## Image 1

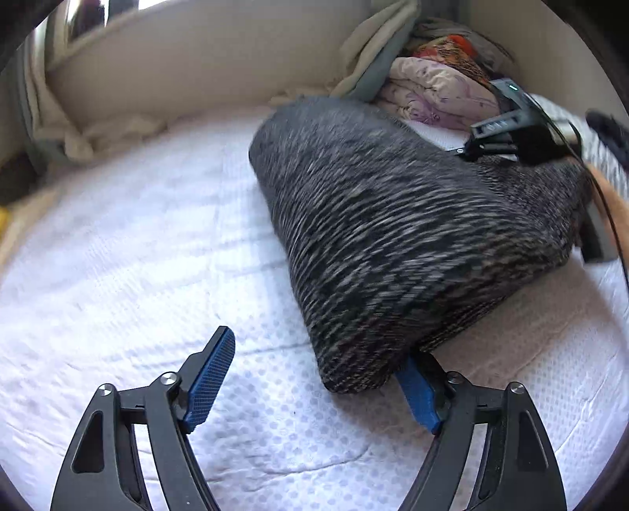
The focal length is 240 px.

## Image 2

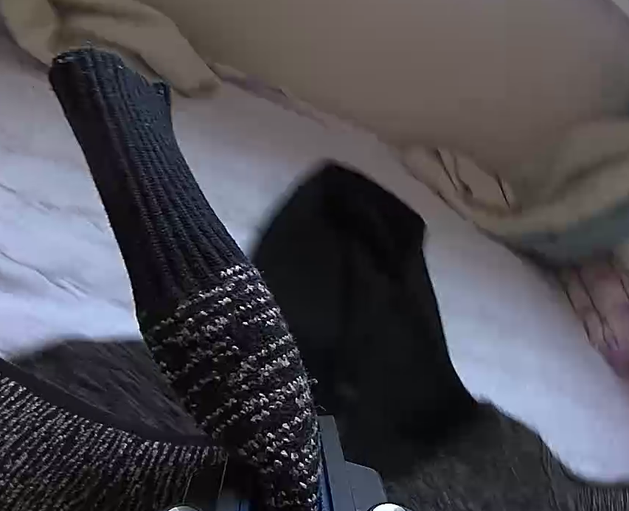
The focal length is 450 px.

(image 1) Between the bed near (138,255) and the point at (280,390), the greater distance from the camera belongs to the bed near (138,255).
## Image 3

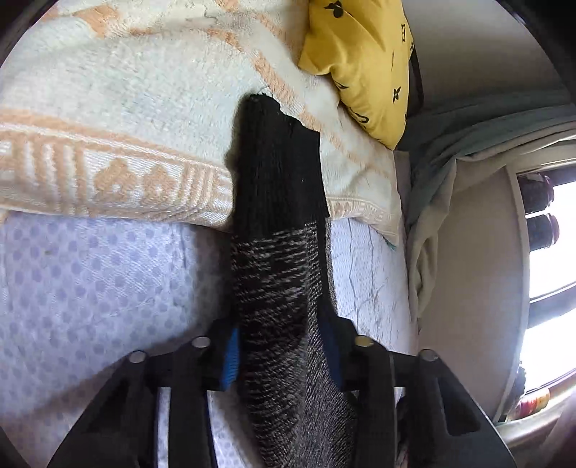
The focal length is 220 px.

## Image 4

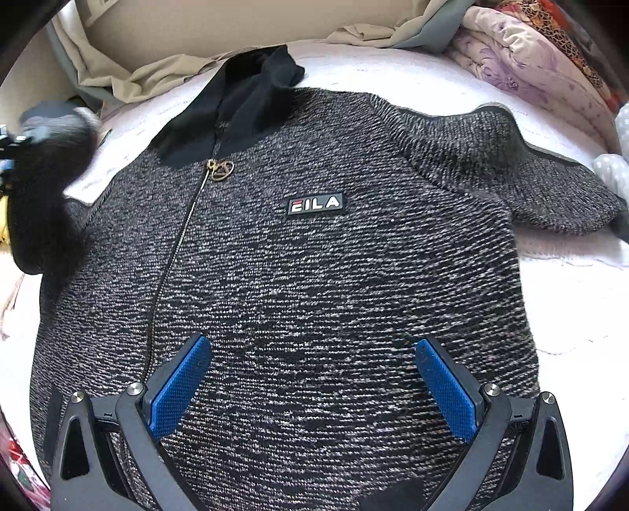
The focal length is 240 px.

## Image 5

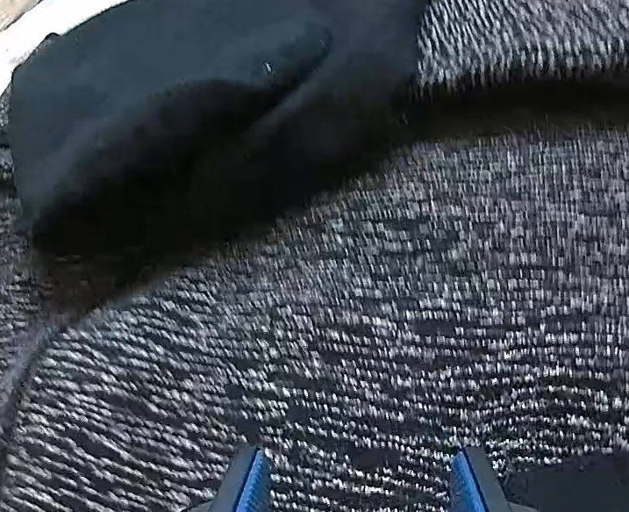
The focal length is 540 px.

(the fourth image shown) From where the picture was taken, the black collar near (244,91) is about 29.2 cm away.
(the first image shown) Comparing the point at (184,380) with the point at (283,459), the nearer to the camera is the point at (184,380).
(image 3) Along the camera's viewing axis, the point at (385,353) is 6.5 cm out.
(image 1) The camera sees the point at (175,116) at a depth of 62.5 cm.
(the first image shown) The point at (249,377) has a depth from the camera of 12.9 cm.
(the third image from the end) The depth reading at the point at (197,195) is 8.0 cm.
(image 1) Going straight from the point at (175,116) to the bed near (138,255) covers 71.7 cm.
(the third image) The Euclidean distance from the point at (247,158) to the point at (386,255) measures 41.4 cm.
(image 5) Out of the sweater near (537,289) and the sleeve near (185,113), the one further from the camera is the sleeve.
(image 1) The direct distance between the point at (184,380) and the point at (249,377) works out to 6.4 cm.
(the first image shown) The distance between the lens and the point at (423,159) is 9.2 cm.
